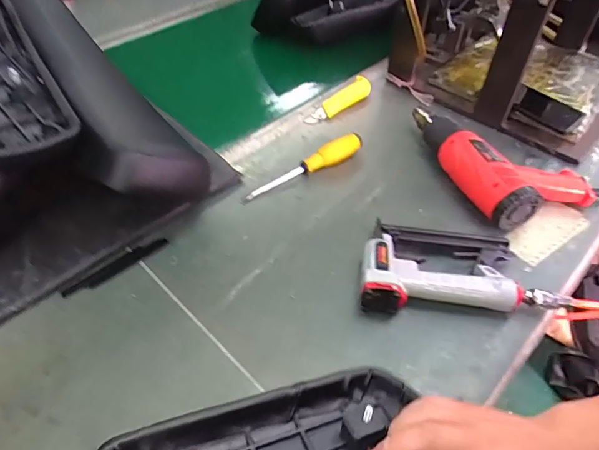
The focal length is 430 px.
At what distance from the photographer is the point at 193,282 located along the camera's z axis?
1.843 feet

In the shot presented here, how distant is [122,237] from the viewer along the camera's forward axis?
1.983ft

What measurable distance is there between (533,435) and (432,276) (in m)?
0.215

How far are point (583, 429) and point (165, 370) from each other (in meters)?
0.403

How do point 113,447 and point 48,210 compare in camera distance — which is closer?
point 113,447

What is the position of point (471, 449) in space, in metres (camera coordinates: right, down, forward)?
(0.129, 0.168, 0.324)

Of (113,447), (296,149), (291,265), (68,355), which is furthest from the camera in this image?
(296,149)

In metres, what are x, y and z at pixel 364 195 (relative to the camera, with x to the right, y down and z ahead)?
(0.100, -0.045, 0.668)

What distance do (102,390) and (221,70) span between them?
2.601 ft

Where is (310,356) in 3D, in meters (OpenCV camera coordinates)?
(0.012, 0.149, 0.492)

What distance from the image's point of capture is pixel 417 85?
0.866 m

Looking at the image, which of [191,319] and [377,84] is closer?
[191,319]

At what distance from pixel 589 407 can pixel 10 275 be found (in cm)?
64.8

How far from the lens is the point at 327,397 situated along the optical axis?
405mm

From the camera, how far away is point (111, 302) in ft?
1.775

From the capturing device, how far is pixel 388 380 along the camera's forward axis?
423mm

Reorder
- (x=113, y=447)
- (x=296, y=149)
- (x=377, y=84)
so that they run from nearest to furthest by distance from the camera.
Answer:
(x=113, y=447)
(x=296, y=149)
(x=377, y=84)

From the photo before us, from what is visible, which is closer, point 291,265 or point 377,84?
point 291,265

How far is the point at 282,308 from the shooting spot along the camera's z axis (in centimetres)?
53.8

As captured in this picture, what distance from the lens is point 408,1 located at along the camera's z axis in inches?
27.38

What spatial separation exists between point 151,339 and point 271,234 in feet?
0.694

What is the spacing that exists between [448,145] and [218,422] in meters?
0.502

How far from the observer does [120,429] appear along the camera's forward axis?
44.4 cm
